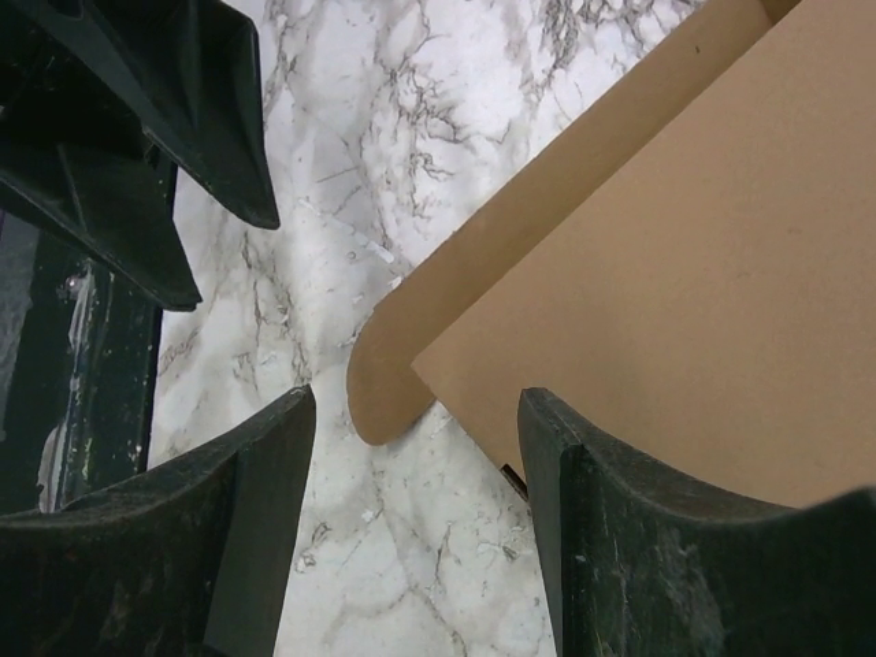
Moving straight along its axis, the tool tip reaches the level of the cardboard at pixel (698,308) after 5.5 centimetres.
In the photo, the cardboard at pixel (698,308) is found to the right of the gripper.
